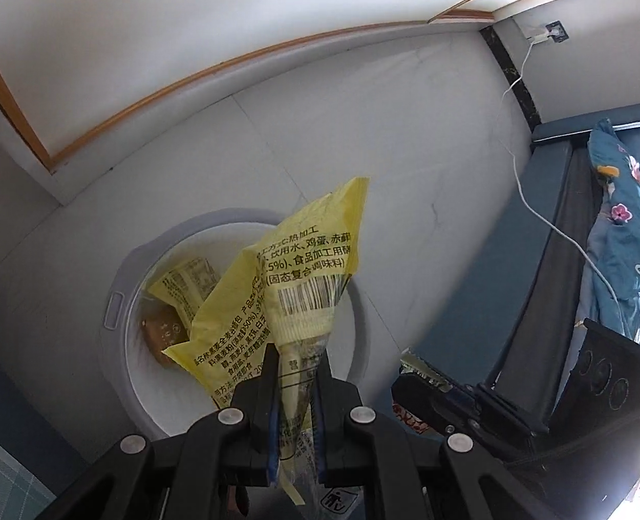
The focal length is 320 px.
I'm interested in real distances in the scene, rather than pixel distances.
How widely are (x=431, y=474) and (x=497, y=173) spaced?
0.973m

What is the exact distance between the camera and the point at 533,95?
1.000 m

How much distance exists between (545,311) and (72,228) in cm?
72.3

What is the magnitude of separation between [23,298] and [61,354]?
0.091 meters

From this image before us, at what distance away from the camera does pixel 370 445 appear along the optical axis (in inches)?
2.65

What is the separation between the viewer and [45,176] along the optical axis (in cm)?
20.3

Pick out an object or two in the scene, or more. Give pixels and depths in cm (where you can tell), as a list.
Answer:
- white round trash bin [118,308]: 15.8 cm
- white cable [552,225]
- floral quilt [626,247]
- yellow wrapper [187,287]: 33.0 cm
- yellow snack bag [294,282]: 10.3 cm

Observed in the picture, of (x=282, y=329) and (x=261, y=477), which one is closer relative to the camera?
(x=261, y=477)

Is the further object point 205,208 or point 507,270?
point 507,270

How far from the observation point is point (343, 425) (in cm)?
7.4

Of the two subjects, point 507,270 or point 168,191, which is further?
point 507,270

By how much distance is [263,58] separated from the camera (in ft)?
1.075

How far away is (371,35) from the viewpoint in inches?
18.97

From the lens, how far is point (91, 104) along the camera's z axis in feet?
0.590

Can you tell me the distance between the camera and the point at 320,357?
0.333 ft

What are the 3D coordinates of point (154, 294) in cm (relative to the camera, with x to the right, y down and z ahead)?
(-18.4, 3.7, 31.6)

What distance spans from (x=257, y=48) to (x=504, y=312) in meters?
0.548

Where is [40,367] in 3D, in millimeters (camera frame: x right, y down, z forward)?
(-357, 134, 267)
